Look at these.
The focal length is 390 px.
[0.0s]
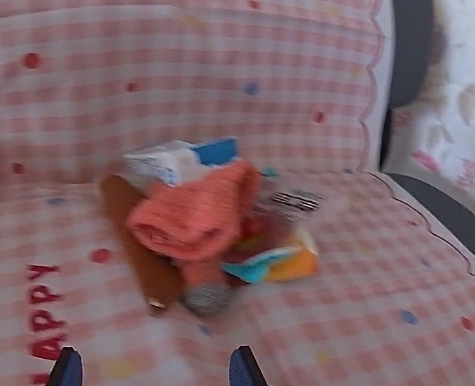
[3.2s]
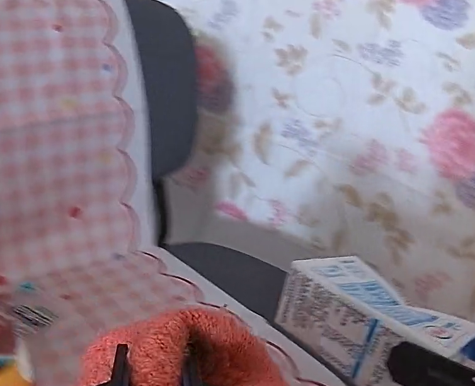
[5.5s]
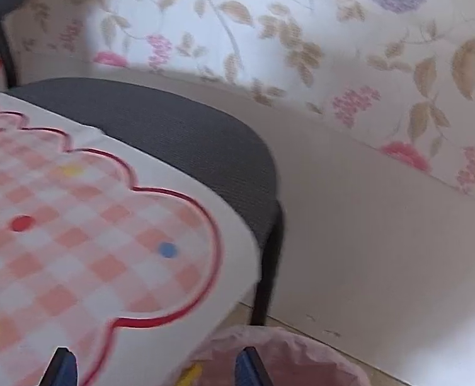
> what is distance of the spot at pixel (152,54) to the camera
59.8 cm
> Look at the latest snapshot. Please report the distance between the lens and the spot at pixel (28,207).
20.2 cm
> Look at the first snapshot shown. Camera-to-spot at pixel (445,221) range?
43.8 cm
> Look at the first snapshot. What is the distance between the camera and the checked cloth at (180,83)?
37.3 cm
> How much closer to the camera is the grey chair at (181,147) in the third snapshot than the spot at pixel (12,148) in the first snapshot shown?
5.1 cm
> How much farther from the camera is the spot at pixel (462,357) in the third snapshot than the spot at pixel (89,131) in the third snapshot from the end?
25.7 cm
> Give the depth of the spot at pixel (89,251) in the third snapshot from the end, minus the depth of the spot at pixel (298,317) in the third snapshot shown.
-47.2 cm
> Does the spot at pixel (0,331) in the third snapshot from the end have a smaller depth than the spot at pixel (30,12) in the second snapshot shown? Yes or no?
yes
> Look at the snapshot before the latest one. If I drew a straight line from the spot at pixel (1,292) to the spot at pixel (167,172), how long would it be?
27.7 cm
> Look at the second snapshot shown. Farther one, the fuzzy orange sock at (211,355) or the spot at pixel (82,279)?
the spot at pixel (82,279)
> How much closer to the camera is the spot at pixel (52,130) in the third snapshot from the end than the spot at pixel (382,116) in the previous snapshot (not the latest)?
26.3 cm
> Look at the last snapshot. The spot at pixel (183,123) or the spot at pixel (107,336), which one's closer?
the spot at pixel (107,336)
